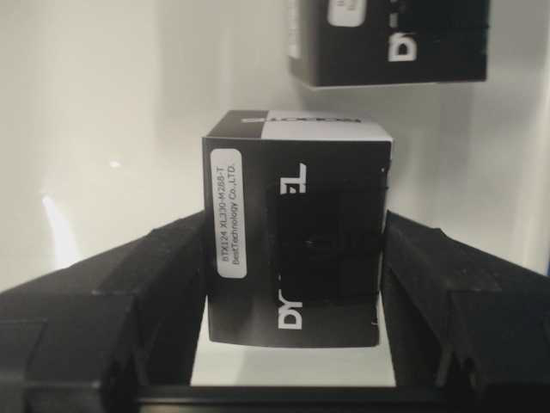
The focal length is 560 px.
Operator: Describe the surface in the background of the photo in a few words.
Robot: A plain, pale, slightly shiny surface.
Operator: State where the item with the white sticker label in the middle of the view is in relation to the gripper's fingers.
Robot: The labelled black box is between the two dark gripper fingers.
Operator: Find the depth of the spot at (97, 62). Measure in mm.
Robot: Around 186 millimeters
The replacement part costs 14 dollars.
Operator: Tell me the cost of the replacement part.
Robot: The replacement part costs 14 dollars.
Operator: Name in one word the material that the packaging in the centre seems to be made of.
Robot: Cardboard
